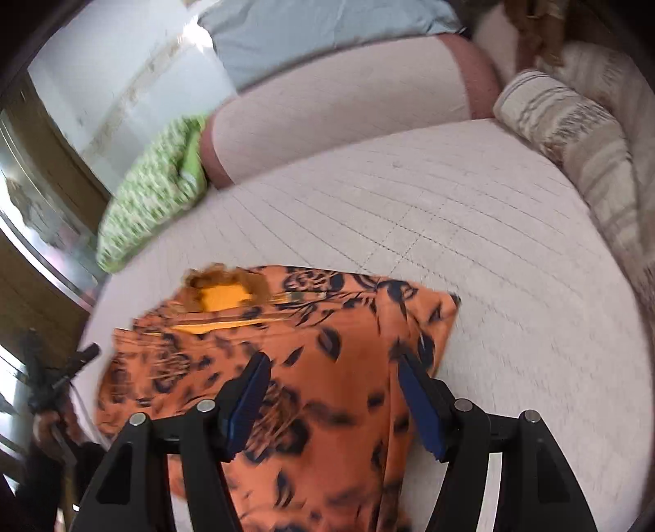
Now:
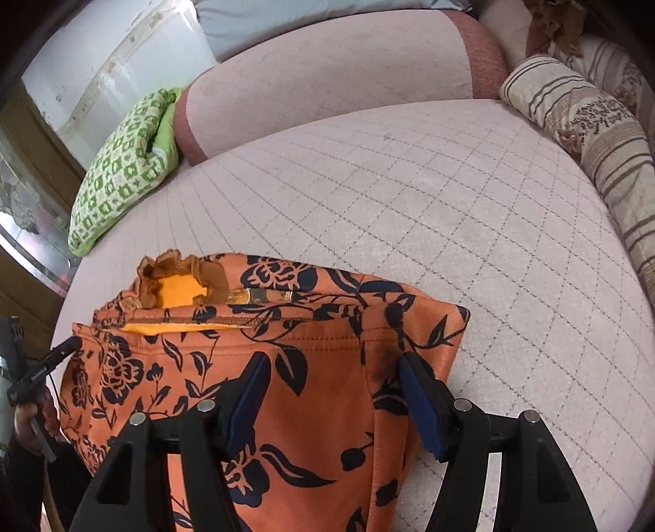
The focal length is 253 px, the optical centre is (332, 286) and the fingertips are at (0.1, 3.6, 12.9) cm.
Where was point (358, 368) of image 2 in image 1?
[376, 339]
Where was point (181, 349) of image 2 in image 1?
[231, 341]
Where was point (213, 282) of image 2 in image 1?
[256, 289]
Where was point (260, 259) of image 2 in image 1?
[297, 269]
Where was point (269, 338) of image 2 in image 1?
[309, 325]
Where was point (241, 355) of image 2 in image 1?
[287, 339]
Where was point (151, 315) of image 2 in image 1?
[200, 317]
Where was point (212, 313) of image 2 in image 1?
[258, 311]
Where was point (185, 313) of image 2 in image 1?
[233, 313]
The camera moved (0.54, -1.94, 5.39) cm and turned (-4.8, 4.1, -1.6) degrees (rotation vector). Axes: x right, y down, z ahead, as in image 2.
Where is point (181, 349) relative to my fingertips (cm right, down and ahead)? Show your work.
In image 1: (231, 341)
Lens distortion: too large to triangulate
Estimated depth ≈ 15.3 cm
Right of the camera ≈ -10.7 cm
Down from the camera ≈ 4.5 cm
Offset = (right, down, depth) − fingertips = (-10.7, 4.5, 15.3) − (0.1, 3.6, 12.9) = (-10.8, 0.9, 2.4) cm
Between the fingers? no
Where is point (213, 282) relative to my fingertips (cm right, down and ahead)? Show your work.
In image 1: (256, 289)
Lens distortion: too large to triangulate
Estimated depth ≈ 21.8 cm
Right of the camera ≈ -11.2 cm
Down from the camera ≈ -0.4 cm
Offset = (right, down, depth) − fingertips = (-11.2, -0.4, 21.8) − (0.1, 3.6, 12.9) = (-11.3, -4.0, 8.9) cm
Between the fingers? no
